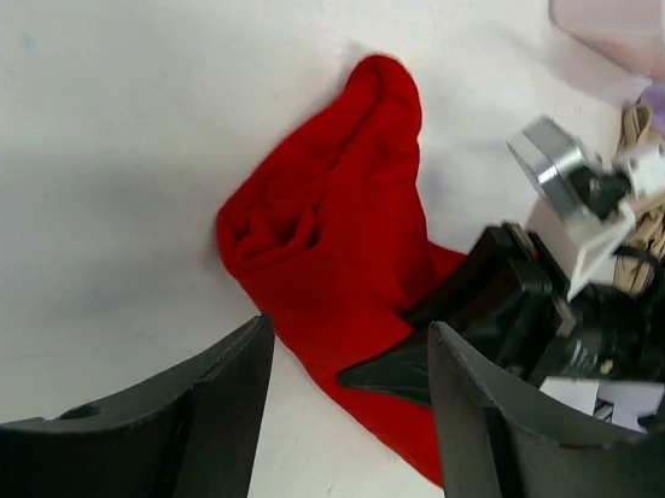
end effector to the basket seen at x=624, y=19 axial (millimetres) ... 304
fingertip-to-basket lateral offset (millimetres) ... right: 201
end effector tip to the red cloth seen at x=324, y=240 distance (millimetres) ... 85
